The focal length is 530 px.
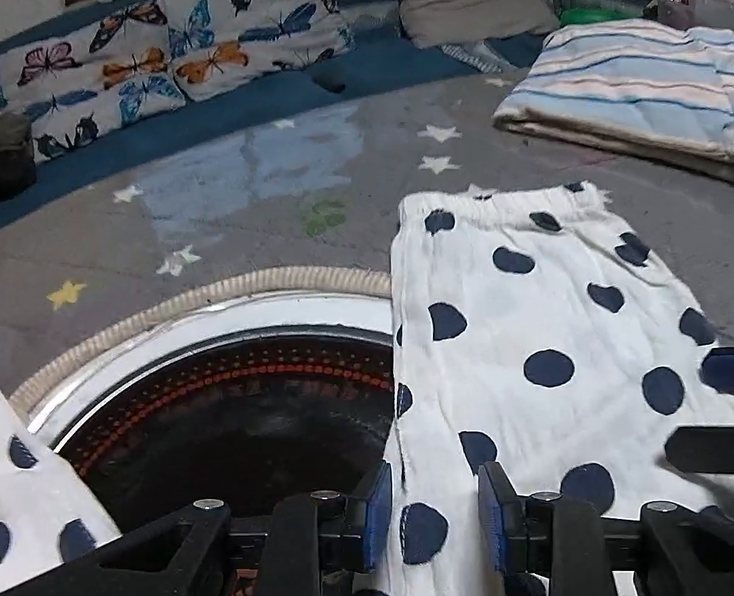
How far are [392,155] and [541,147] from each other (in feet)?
0.35

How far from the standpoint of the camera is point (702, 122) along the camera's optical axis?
1.054ft

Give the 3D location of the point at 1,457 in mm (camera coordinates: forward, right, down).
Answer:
(194, -170, 67)

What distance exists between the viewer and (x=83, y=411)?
221mm

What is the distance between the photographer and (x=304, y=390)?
0.726 ft

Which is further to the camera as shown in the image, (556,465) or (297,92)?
(297,92)

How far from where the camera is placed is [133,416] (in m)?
0.22

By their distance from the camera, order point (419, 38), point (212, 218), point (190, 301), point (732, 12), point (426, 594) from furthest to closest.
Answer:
point (419, 38) > point (732, 12) > point (212, 218) > point (190, 301) > point (426, 594)

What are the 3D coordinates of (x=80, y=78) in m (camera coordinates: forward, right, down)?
(1.360, -0.889, -0.677)

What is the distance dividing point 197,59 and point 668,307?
1.62 metres

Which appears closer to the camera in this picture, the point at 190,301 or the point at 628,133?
the point at 190,301

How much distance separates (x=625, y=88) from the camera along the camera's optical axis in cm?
36.2

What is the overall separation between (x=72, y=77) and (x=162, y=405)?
1580 mm

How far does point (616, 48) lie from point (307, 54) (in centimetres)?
139.5

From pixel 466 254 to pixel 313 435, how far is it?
0.12 m

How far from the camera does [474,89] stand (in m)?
0.46

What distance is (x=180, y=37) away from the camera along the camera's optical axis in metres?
1.47

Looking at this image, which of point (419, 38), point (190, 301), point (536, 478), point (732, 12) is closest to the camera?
point (536, 478)

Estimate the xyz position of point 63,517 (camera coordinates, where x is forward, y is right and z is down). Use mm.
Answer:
(172, -123, 82)

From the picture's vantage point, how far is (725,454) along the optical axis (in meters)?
0.14

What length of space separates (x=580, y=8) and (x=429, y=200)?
203.3 centimetres

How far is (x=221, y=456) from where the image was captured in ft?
0.66
